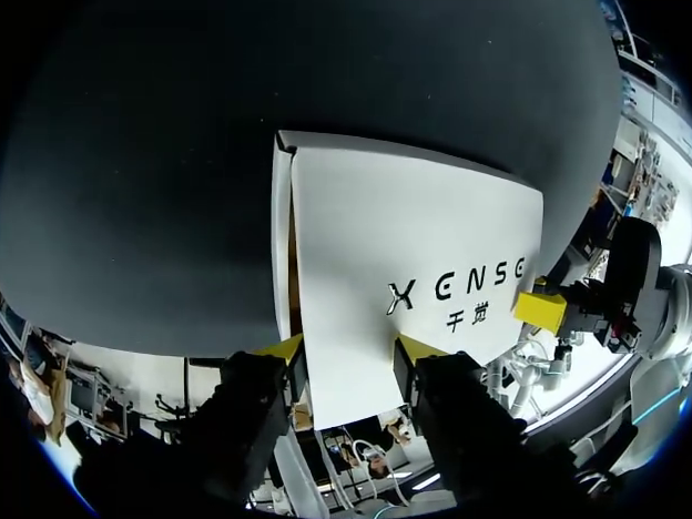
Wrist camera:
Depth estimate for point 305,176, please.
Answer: 76 mm
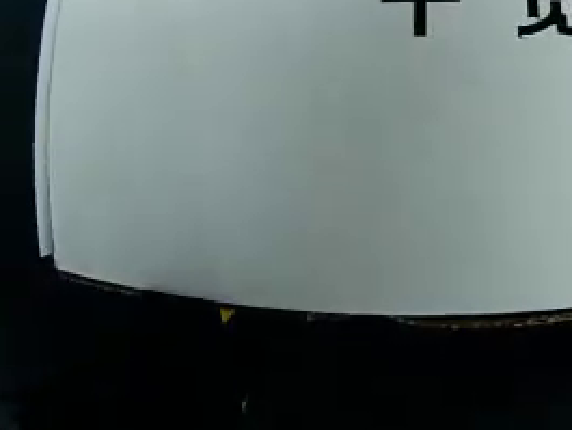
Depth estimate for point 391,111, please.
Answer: 68 mm
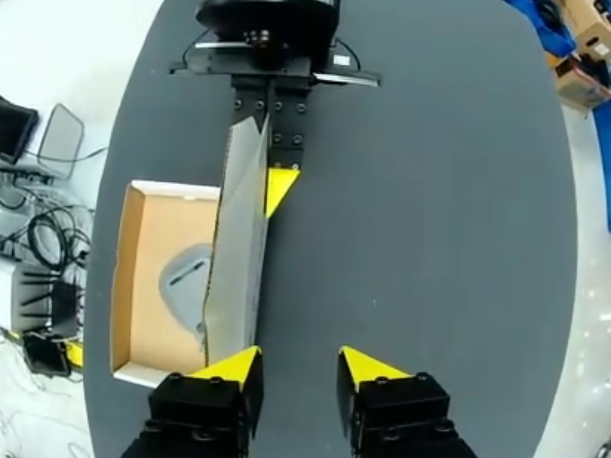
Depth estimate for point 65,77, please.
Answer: 995 mm
